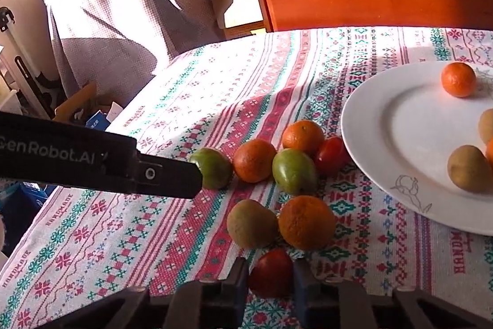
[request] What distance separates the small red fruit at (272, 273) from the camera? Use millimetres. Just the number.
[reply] 137
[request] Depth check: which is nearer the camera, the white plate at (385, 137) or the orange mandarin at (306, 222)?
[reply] orange mandarin
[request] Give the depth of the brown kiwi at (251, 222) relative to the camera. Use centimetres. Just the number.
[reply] 18.1
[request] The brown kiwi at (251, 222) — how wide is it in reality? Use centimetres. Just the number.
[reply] 2.9
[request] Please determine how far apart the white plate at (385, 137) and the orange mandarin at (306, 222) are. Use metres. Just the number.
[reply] 0.099
